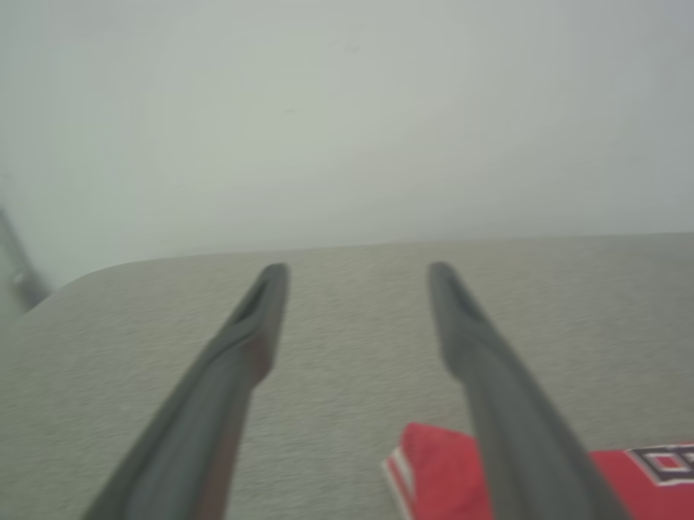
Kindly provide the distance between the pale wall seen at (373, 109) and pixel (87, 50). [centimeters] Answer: About 45.1 centimeters.
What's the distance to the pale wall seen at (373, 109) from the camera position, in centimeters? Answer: About 58.7 centimeters.
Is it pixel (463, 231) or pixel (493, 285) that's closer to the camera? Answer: Pixel (493, 285).
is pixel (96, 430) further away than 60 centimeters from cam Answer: No.
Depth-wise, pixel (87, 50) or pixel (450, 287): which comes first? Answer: Pixel (450, 287).
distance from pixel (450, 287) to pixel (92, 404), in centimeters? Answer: About 30.6 centimeters.
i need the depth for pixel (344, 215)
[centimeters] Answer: About 67.8 centimeters.
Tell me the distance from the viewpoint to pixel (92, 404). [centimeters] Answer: About 27.9 centimeters.
